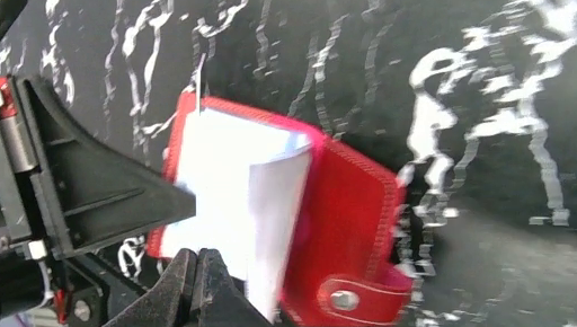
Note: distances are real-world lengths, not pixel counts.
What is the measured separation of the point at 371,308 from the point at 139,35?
9.46 inches

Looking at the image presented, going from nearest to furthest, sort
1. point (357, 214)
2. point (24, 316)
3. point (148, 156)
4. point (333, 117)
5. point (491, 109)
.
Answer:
point (491, 109) < point (357, 214) < point (333, 117) < point (148, 156) < point (24, 316)

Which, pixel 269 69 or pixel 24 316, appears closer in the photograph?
pixel 269 69

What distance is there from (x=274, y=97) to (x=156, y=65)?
10.1 centimetres

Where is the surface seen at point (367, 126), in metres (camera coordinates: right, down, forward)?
(0.039, -0.018, 0.256)

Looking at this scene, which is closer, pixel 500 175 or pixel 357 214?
pixel 500 175

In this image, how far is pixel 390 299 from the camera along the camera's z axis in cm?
23.1

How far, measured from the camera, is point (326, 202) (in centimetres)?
26.4

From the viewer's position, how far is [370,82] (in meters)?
0.253

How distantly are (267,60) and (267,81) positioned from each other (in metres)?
0.012

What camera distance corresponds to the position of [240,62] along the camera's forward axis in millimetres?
295

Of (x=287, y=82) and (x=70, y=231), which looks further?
(x=287, y=82)

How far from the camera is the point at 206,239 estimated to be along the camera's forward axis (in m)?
0.299

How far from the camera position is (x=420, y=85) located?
9.42 inches

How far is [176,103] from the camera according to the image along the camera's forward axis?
1.079ft

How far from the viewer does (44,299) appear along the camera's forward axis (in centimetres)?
44.1

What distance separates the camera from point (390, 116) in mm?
249

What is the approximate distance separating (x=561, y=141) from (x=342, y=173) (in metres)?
0.093

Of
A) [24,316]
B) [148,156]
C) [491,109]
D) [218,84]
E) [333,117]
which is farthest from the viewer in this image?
[24,316]

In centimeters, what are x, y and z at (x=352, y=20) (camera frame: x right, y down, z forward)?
(3.0, -7.0, 25.4)

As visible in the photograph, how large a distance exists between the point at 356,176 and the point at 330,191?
20 millimetres

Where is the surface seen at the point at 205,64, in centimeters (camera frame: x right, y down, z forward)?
(-5.3, -6.2, 31.0)
